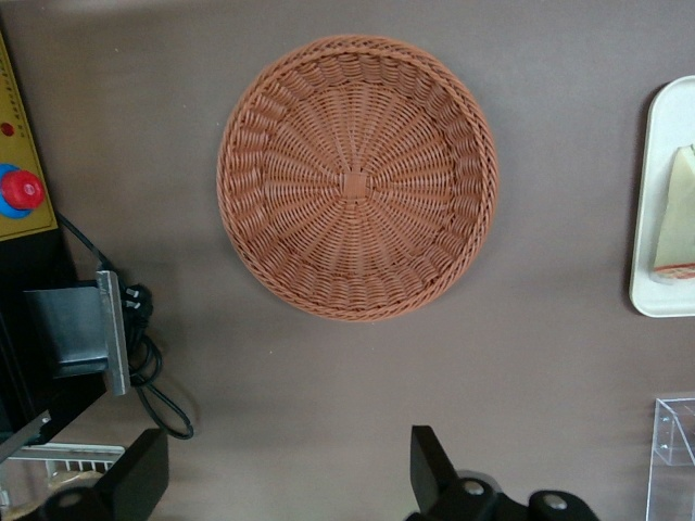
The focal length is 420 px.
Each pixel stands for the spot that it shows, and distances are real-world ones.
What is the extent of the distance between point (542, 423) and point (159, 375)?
0.522 meters

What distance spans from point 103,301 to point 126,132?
0.653 ft

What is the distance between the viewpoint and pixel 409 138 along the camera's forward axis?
46.1 centimetres

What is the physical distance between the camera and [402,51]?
0.400m

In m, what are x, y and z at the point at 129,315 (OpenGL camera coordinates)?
(-0.272, -0.061, -0.517)

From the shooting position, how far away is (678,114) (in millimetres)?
445

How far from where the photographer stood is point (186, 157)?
497 mm

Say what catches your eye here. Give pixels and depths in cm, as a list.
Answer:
- tray (648, 295): 49.7 cm

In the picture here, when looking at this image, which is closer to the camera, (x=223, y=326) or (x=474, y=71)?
(x=474, y=71)

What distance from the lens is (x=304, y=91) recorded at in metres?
0.447

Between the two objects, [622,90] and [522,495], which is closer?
[622,90]

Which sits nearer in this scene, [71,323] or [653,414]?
[71,323]

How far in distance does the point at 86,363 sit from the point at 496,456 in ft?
1.783

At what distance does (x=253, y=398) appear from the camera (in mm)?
577

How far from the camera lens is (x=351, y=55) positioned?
0.409 metres

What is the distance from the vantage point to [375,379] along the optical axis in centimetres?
55.6

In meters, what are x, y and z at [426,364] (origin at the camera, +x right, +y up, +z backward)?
(0.098, -0.127, -0.545)

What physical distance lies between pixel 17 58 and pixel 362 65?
0.399 metres
